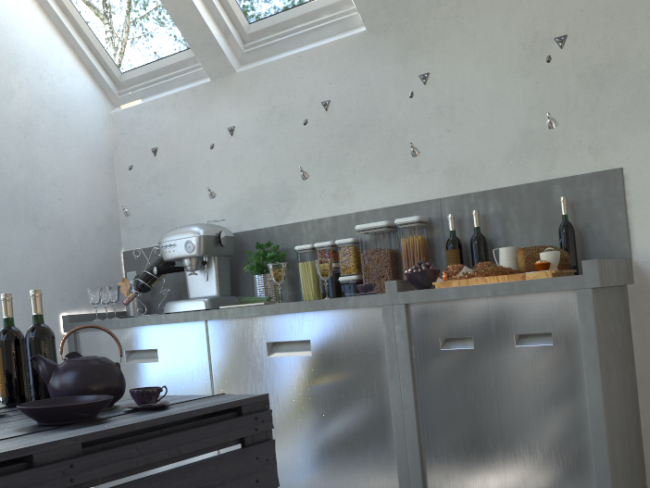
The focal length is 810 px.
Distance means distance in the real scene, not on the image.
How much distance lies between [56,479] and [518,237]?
2735 millimetres

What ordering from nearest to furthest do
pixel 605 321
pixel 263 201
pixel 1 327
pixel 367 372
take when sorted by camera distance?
1. pixel 605 321
2. pixel 367 372
3. pixel 1 327
4. pixel 263 201

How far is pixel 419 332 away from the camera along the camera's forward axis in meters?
3.44

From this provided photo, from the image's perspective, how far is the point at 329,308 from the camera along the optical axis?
143 inches

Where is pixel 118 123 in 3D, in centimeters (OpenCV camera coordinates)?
(-129, -76, 505)

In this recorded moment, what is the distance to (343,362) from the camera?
142 inches

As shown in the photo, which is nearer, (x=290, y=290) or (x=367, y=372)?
(x=367, y=372)

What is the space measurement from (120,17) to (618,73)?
268 cm

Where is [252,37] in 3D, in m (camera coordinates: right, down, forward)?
(-0.39, -1.13, 4.58)

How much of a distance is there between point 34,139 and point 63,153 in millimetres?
220

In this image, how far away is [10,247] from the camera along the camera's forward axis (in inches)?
167

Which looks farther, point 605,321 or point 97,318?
point 97,318

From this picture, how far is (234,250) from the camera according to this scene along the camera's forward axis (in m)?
4.57

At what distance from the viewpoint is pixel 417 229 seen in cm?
391

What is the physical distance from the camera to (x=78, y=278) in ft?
15.3

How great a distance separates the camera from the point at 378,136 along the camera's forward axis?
13.7 feet

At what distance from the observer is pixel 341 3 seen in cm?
430

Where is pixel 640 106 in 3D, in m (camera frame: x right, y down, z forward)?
(1.25, -0.54, 3.60)

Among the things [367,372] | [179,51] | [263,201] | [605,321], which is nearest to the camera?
[605,321]

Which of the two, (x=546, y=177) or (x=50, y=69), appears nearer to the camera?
(x=546, y=177)

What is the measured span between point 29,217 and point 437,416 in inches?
97.7

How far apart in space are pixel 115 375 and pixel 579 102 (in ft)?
8.14

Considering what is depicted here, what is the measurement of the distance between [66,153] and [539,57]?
2609 mm
